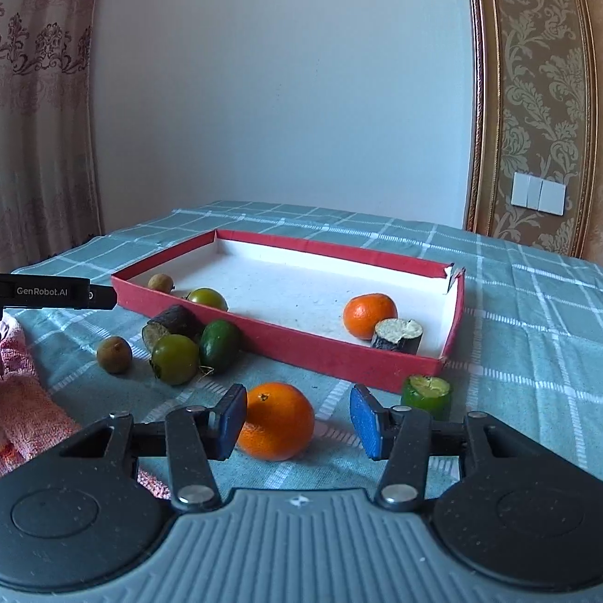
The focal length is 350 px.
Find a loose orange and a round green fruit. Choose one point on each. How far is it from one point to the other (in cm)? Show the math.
Loose orange: pixel (277, 420), depth ≈ 16.6 cm
Round green fruit: pixel (176, 358), depth ≈ 22.5 cm
Offset in the image plane ≈ 7.6 cm
Depth offset = 22.5 - 16.6 = 5.9 cm
Total distance = √(offset in the image plane² + depth offset²) = √(7.6² + 5.9²) = 9.6 cm
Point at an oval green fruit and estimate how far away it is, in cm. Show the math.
Pixel: (220, 346)
Opposite edges: (199, 339), (239, 353)
Span in the image = √((239 - 199)² + (353 - 339)²) = 42 px
Actual span ≈ 3.1 cm
Depth = focal length × actual span / span in the image = 350 × 3.1 / 42 = 25.8 cm
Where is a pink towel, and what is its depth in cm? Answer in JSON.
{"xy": [24, 418], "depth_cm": 16.4}
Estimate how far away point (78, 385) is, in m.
0.224
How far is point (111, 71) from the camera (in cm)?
87.6
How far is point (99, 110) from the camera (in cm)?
94.7
